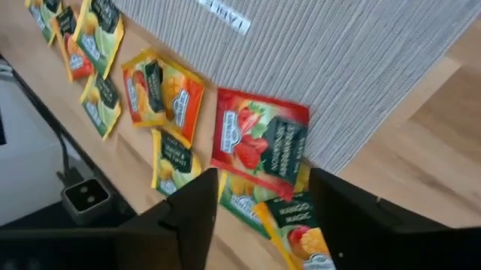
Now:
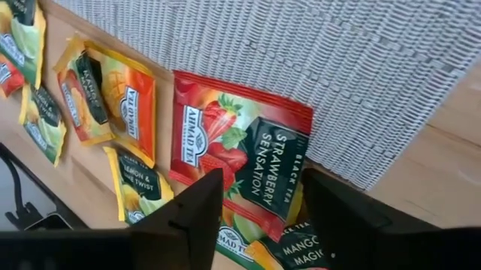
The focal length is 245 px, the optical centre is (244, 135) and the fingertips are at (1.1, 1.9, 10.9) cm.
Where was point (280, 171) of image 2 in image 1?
[290, 151]
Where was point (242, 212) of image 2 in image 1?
[262, 183]
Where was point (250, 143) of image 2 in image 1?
[270, 134]
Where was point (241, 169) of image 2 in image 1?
[264, 152]
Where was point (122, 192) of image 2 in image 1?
[159, 165]
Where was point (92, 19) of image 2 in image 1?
[162, 38]
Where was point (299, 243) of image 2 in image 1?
[292, 207]
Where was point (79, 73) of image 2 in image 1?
[146, 74]
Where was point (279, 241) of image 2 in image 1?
[279, 204]
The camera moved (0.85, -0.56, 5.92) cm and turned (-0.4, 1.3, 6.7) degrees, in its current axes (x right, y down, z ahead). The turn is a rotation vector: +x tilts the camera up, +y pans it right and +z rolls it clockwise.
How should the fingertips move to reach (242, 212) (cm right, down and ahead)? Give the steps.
In image 1: (262, 183)
Lens distortion: small
Corrected for the turn = (262, 183) rotated by (0.4, -1.3, -6.7) degrees = (262, 179)
Disparity in y = 179 − 212 = -33 px
Pixels from centre = 179 − 135 = 44 px
Depth = (focal length × move down − pixels from centre × move ahead) / disparity = (245 × (-0.56) − 44 × 5.92) / (-33) = (-137.2 − 260.48) / (-33) = -397.68 / (-33) = 12.1 cm
Right of the camera = (x − centre x) × depth / focal length = (242 − 244) × 12.1 / 245 = -0.1 cm
Down from the camera = (y − centre y) × depth / focal length = (212 − 135) × 12.1 / 245 = 3.8 cm
From the fingertips = (right, down, depth) − fingertips = (-0.1, 3.8, 12.1) − (1.1, 1.9, 10.9) = (-1.2, 1.9, 1.2) cm
Between the fingers? no
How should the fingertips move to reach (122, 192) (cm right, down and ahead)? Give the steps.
In image 1: (159, 165)
Lens distortion: small
Corrected for the turn = (159, 165) rotated by (0.4, -1.3, -6.7) degrees = (157, 174)
Disparity in x = 157 − 122 = 35 px
Pixels from centre = 157 − 244 = -87 px
Depth = (focal length × move right − pixels from centre × move ahead) / disparity = (245 × 0.85 − (-87) × 5.92) / 35 = (208.25 − (-515.04)) / 35 = 723.29 / 35 = 20.7 cm
Right of the camera ≈ -10.5 cm
Down from the camera ≈ 4.8 cm
From the fingertips = (right, down, depth) − fingertips = (-10.5, 4.8, 20.7) − (1.1, 1.9, 10.9) = (-11.6, 2.9, 9.8) cm
Between the fingers? no
